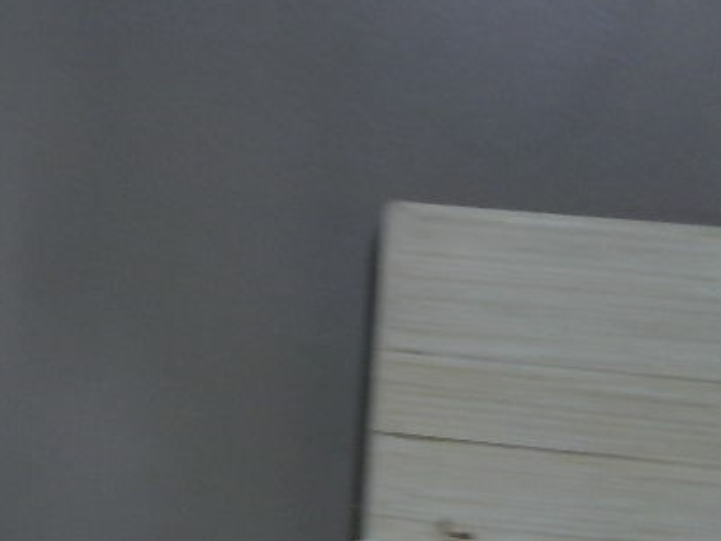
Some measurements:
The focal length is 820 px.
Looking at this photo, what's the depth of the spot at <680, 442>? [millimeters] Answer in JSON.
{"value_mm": 222}
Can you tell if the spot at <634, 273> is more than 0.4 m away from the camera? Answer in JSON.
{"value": false}
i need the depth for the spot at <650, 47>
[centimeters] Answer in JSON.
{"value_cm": 24.4}
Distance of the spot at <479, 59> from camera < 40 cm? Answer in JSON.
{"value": true}
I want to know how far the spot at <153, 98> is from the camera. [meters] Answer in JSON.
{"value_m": 0.248}
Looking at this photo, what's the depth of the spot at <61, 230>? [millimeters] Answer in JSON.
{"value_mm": 248}
